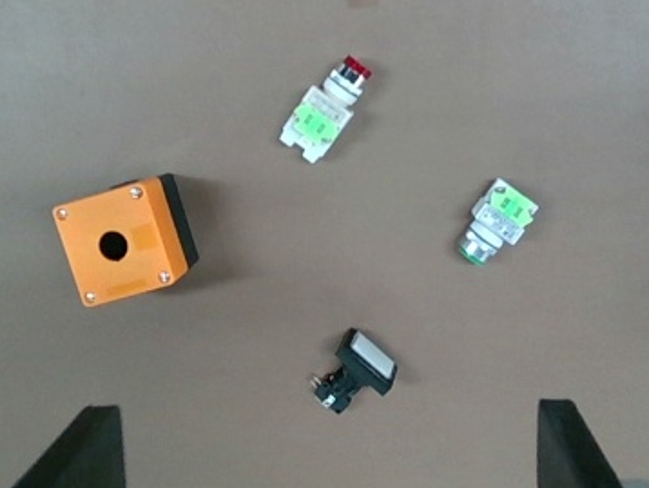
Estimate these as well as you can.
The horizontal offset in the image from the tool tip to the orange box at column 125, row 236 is 167mm left.
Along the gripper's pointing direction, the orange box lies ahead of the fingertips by 325mm.
